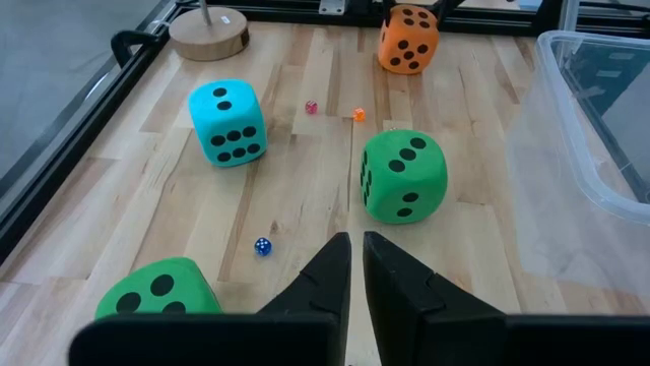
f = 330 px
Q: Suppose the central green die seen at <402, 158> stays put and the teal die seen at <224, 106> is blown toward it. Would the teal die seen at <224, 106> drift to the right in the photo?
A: yes
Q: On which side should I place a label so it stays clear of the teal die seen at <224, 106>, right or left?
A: right
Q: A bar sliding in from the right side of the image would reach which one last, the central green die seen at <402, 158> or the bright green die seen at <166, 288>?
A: the bright green die
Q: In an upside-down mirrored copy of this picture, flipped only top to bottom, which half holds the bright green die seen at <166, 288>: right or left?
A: left
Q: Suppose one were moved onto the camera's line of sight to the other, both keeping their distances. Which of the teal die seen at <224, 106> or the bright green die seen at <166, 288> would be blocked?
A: the teal die
